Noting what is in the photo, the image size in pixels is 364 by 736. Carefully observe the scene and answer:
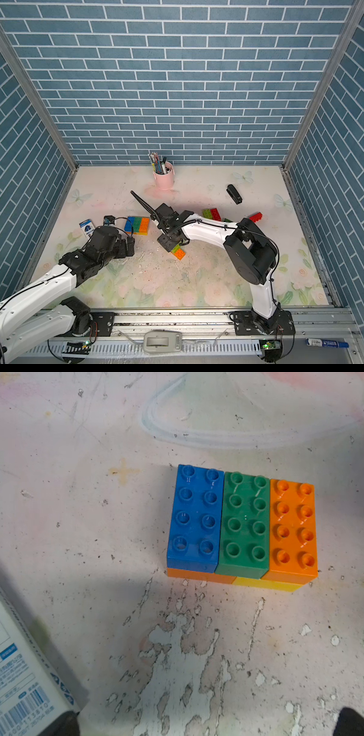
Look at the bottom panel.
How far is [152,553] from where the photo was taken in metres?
0.20

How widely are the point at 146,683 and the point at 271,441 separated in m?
0.21

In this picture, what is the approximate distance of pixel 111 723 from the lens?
165mm

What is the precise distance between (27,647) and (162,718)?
0.09m

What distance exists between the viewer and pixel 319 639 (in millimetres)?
181

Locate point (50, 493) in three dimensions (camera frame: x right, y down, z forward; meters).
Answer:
(-0.101, -0.044, 0.218)

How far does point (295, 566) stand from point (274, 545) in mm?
18

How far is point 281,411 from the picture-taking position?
24.9 cm

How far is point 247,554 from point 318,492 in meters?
0.11

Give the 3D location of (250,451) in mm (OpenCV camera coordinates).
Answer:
(63, -86, 233)

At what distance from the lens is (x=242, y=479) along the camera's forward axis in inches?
6.83

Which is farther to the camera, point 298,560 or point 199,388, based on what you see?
point 199,388

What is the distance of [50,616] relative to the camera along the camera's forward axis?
187mm

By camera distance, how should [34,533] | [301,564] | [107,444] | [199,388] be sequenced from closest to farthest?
[301,564] → [34,533] → [107,444] → [199,388]

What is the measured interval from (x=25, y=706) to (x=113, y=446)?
0.18 m

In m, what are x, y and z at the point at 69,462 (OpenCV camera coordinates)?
(-0.090, -0.069, 0.227)

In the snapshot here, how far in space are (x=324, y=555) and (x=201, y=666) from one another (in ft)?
0.42

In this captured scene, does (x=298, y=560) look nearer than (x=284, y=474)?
Yes

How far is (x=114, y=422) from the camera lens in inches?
9.49

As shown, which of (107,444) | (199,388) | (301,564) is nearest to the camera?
(301,564)

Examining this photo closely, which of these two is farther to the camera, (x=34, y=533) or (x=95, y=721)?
(x=34, y=533)

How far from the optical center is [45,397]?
0.815 feet

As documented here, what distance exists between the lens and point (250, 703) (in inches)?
6.62
